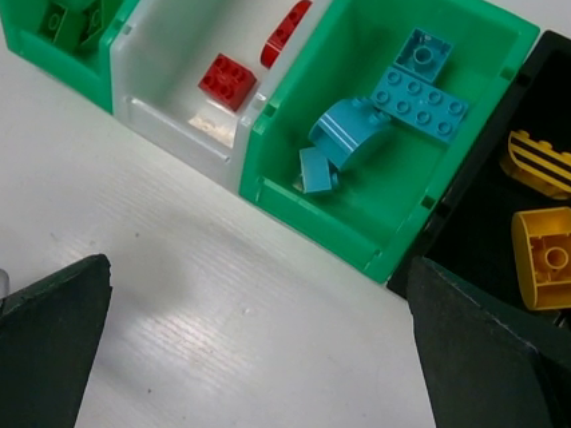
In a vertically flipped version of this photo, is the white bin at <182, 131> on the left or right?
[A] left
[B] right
[A] left
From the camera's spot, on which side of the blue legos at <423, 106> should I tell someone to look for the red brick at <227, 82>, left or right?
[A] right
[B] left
[B] left
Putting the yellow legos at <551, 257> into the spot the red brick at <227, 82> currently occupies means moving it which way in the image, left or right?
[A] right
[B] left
[B] left
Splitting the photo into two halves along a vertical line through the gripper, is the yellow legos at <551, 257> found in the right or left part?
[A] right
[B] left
[A] right
